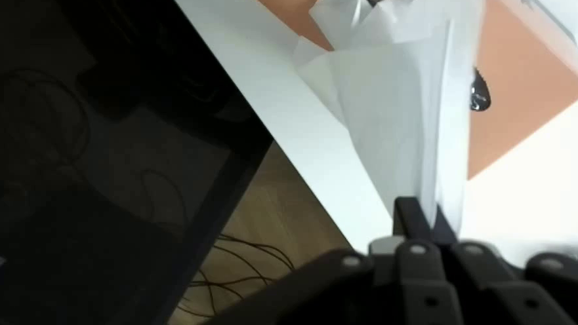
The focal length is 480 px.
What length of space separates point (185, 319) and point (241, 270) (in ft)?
1.666

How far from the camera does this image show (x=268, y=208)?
1.674 meters

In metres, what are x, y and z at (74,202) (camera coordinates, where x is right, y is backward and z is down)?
(-0.258, -0.609, 0.049)

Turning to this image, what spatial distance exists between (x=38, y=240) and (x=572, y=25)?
1.939ft

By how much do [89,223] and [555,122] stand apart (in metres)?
0.537

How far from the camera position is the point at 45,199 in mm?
591

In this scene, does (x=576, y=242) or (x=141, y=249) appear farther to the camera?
(x=141, y=249)

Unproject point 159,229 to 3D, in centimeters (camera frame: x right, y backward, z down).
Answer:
(-17.1, -66.0, 9.0)

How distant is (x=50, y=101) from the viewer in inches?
25.05

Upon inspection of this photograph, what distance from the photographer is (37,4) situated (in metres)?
0.644

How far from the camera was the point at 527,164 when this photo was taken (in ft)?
1.582

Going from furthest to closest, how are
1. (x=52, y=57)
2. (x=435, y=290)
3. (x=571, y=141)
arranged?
(x=52, y=57), (x=571, y=141), (x=435, y=290)

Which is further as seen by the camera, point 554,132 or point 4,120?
point 4,120

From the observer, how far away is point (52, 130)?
2.054 ft

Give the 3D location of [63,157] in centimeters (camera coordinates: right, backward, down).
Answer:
(-27.6, -62.2, -0.5)

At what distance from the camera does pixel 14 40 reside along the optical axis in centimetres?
62.6

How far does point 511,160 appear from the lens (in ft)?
1.595

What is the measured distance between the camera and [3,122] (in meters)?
0.597

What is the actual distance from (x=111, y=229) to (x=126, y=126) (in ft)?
0.470

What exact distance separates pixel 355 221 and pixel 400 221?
1.532ft

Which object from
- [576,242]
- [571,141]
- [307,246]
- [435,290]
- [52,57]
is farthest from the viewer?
[307,246]

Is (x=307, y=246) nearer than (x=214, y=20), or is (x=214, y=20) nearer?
(x=214, y=20)

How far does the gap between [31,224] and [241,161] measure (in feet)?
0.870
